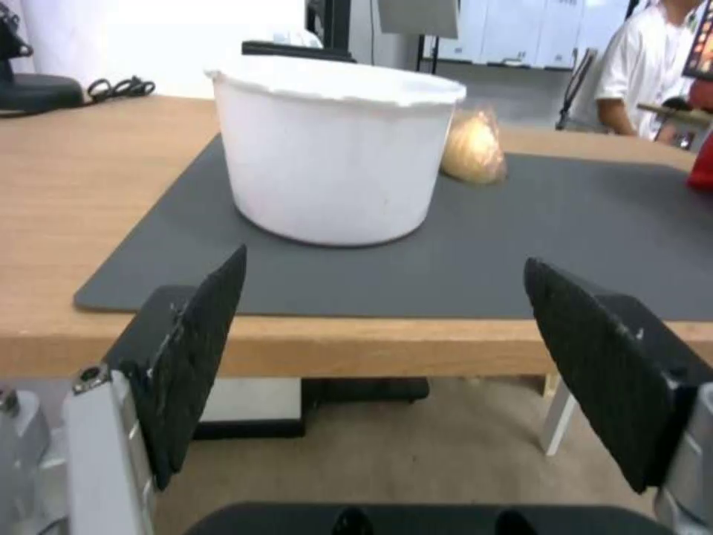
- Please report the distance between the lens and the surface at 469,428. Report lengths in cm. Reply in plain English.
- The estimated depth of the surface at 469,428 from the camera is 123.2 cm.
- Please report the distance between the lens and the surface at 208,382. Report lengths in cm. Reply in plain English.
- The estimated depth of the surface at 208,382 from the camera is 10.5 cm.
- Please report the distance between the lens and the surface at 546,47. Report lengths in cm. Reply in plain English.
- The estimated depth of the surface at 546,47 from the camera is 285.9 cm.
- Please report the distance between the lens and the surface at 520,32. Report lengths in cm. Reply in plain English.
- The estimated depth of the surface at 520,32 from the camera is 279.6 cm.
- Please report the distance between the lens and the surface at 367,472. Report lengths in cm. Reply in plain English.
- The estimated depth of the surface at 367,472 from the camera is 107.5 cm.
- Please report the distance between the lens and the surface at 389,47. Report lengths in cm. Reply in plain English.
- The estimated depth of the surface at 389,47 from the camera is 285.2 cm.
